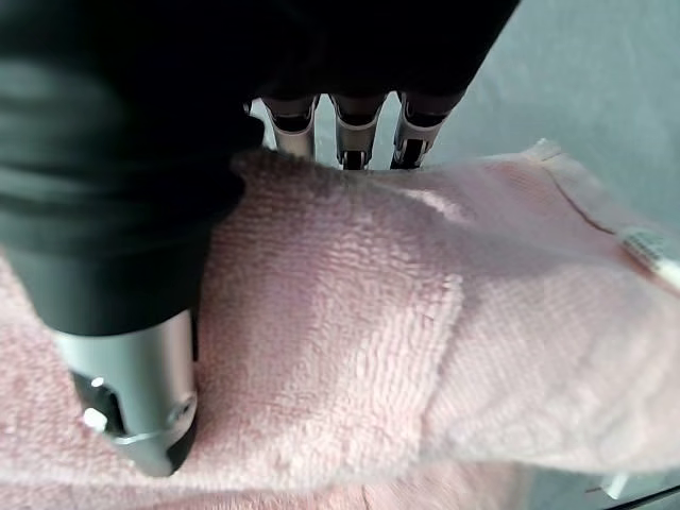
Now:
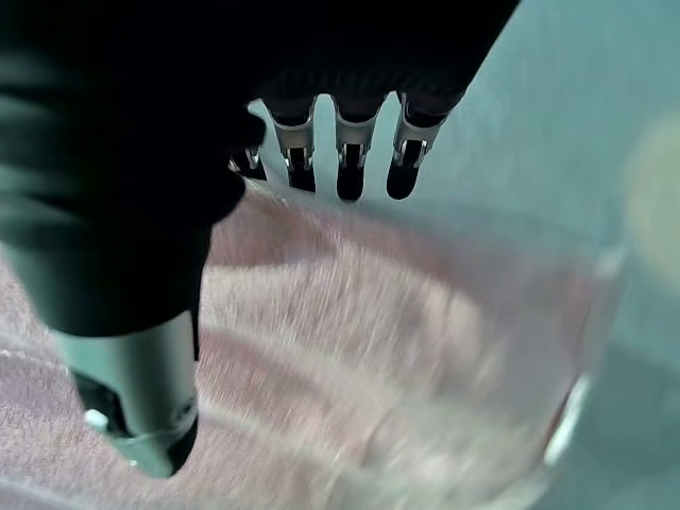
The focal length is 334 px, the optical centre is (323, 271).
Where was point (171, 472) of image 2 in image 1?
on the gripper
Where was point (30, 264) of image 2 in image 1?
on the gripper
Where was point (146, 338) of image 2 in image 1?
on the gripper
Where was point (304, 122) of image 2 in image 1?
on the gripper
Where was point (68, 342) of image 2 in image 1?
on the gripper
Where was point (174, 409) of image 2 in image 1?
on the gripper
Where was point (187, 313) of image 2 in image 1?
on the gripper
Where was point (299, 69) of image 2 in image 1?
on the gripper
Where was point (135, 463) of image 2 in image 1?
on the gripper
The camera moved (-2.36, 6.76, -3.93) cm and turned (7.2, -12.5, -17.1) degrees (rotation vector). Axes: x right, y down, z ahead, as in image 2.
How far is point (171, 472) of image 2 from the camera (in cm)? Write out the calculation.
Same point in image 1: it moves with the camera, so can't triangulate
Depth ≈ 8.7 cm
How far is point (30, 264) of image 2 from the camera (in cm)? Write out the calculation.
Same point in image 1: it moves with the camera, so can't triangulate
Depth ≈ 5.3 cm
